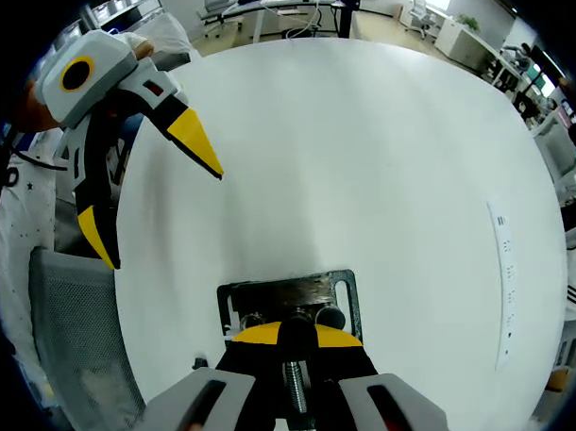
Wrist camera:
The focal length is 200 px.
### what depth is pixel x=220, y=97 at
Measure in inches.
11.1 in

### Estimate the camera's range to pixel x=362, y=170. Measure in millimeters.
221 mm

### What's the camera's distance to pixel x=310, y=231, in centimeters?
20.4 cm

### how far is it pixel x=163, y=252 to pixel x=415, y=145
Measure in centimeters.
36.3 cm

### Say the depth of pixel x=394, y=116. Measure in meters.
0.247 m

